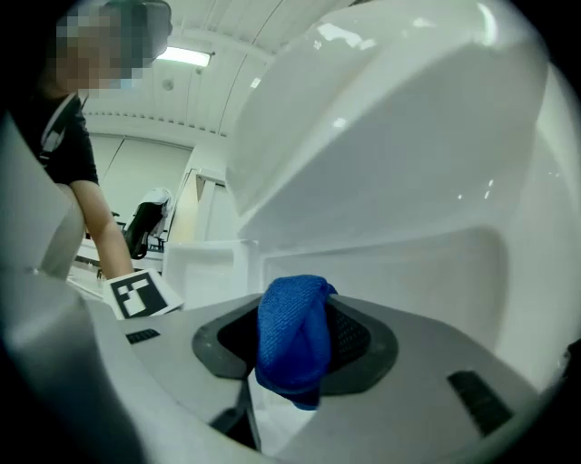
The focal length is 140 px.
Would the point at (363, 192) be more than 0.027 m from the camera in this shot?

Yes

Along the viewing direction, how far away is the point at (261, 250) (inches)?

The point at (261, 250) sits about 8.0 in away.

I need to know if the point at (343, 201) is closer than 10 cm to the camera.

Yes

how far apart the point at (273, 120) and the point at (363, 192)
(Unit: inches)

Just about 2.4 in.

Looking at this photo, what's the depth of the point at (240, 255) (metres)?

I'd say 0.213 m.

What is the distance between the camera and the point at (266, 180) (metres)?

Depth: 0.097 m.

